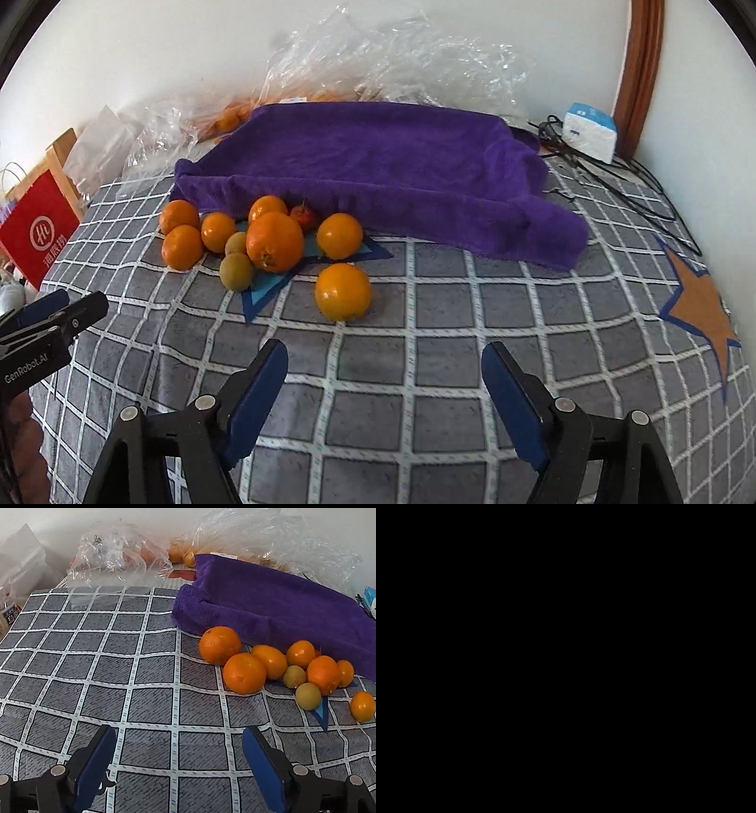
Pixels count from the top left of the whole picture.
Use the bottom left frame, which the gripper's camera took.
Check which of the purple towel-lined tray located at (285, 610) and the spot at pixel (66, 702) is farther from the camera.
purple towel-lined tray located at (285, 610)
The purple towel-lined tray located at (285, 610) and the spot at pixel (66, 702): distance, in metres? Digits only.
0.324
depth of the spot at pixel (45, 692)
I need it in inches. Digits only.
6.5
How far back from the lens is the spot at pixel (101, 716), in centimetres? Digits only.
16.0
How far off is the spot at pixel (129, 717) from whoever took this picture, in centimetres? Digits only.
16.3
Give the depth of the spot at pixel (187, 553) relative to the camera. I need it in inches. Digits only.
16.0
